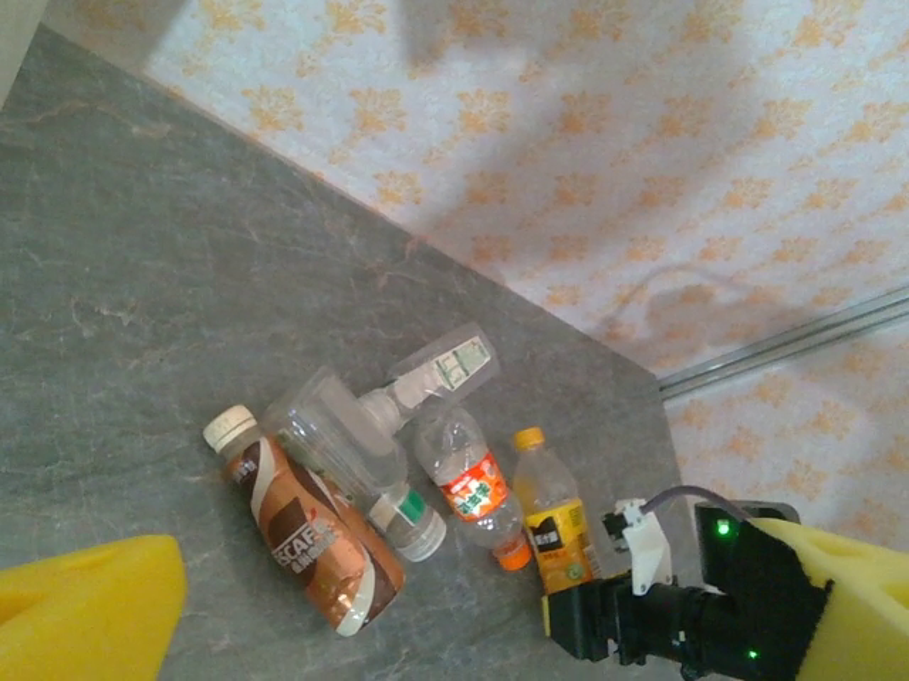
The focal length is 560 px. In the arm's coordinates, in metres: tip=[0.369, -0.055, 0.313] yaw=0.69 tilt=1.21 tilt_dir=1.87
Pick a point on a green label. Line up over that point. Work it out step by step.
Green label: at (348, 454)
Going straight down, the gripper lands at: (20, 657)
Gap right in the picture: about 0.139 m
Gap up in the picture: about 0.131 m
Picture right, in the arm's axes = (cos(yaw), sin(yaw)) = (cos(0.69), sin(0.69)) = (0.771, 0.637)
Picture up, in the arm's axes = (-sin(yaw), cos(yaw)) = (-0.637, 0.771)
Move = gap right * picture right + gap up * picture up = 0.139 * (0.771, 0.637) + 0.131 * (-0.637, 0.771) = (0.024, 0.190) m
Goal = tip + move = (0.369, -0.055) + (0.024, 0.190) = (0.393, 0.135) m
Distance to move = sqrt(0.024^2 + 0.190^2) = 0.192 m
Lined up already (within 0.02 m)? 0.192 >= 0.02, so no
